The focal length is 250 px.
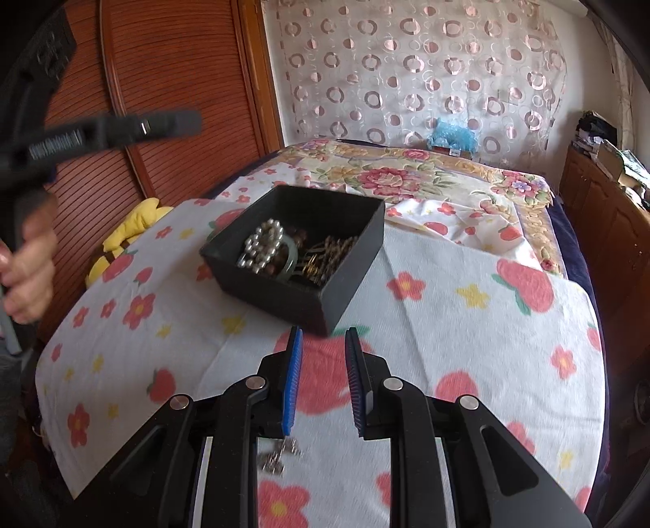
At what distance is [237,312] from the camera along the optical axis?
0.22 m

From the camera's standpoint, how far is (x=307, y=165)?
1.09 metres

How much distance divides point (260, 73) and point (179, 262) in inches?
83.31

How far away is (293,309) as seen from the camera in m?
0.18

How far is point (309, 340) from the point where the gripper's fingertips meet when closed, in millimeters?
69

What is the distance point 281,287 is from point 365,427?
0.12m

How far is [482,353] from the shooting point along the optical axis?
162mm

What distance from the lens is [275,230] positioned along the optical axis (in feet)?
0.79

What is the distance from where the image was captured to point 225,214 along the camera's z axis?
0.36 meters

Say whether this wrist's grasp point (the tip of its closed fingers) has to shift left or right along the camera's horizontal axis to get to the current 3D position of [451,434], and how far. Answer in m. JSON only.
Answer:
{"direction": "right", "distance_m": 0.040}

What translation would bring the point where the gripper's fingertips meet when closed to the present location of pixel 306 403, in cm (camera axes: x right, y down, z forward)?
(-1.3, 5.5, 2.9)

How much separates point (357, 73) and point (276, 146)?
1010 millimetres

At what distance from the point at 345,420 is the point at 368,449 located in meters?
0.03

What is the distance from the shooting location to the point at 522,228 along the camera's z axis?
680 mm

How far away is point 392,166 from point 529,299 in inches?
40.80

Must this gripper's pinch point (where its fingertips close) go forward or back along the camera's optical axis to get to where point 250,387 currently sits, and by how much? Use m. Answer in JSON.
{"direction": "back", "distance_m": 0.056}

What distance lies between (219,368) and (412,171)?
1.11m

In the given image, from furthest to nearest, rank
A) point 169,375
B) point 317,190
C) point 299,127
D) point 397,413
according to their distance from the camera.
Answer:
point 299,127, point 317,190, point 169,375, point 397,413

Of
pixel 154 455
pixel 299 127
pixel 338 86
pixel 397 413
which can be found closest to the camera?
pixel 154 455

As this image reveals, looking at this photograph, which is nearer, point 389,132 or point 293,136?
point 389,132

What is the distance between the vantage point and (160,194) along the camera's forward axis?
0.79 meters

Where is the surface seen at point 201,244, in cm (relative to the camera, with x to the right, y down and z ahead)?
(-16.8, -4.1, 31.4)

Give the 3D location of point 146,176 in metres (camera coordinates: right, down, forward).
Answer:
(-0.657, -0.361, 0.707)

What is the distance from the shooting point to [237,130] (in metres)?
1.05

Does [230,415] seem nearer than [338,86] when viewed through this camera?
Yes

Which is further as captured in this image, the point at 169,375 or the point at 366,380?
the point at 169,375

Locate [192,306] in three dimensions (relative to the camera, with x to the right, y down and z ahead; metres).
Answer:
(-0.137, 0.034, 0.236)
